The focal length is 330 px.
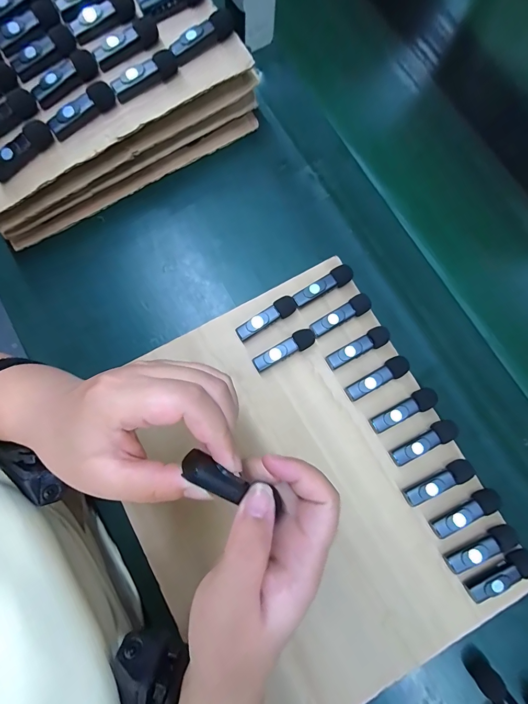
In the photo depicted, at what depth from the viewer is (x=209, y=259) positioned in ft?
1.143

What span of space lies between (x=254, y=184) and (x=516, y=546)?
0.429 m

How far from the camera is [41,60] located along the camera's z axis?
30.9 centimetres

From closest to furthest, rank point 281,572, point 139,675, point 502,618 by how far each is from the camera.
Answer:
point 281,572 < point 139,675 < point 502,618

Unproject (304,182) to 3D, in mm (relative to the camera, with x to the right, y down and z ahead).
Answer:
(45, -186, 365)

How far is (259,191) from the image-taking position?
364mm

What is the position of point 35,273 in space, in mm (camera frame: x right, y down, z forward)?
(-244, -84, 354)

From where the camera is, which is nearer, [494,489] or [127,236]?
[494,489]

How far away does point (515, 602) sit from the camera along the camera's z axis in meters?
0.287

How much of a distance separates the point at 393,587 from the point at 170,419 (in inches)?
10.68

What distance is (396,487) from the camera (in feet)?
1.009

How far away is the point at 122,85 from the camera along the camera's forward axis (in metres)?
0.300

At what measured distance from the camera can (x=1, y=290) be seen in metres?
0.348

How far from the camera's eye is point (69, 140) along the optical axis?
1.011ft

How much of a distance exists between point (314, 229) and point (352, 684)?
41.5 centimetres

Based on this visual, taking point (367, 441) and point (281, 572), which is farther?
point (367, 441)

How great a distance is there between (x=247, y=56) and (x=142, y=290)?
244 mm

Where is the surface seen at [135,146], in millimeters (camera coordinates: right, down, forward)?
(-125, -200, 322)

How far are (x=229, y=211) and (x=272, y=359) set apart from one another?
17.1 cm

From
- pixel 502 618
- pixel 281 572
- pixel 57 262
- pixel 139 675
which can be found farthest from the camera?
pixel 57 262

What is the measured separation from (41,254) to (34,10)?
0.222 meters

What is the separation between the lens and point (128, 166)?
33.7 centimetres

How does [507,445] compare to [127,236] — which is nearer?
[507,445]
